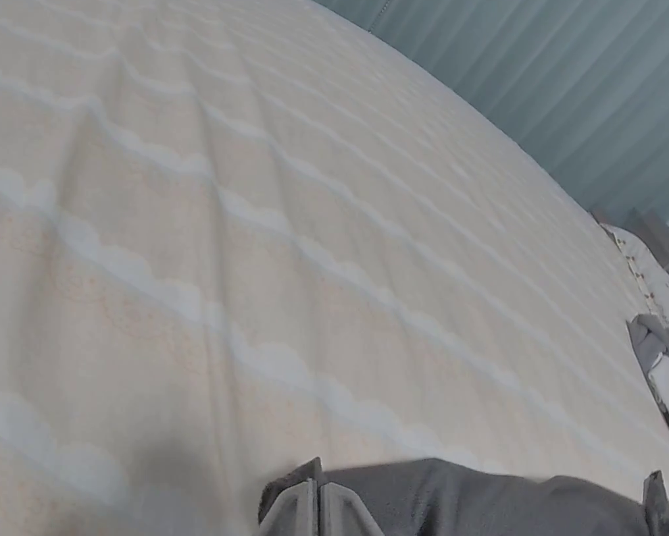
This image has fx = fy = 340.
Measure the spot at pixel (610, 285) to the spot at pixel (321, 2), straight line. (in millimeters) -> 1355 mm
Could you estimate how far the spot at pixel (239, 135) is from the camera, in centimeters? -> 23.7 cm
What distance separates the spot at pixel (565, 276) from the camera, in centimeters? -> 46.4 cm
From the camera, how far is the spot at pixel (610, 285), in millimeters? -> 659 mm
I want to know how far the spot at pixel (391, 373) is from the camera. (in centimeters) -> 17.3 cm
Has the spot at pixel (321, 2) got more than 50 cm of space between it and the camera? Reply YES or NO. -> YES
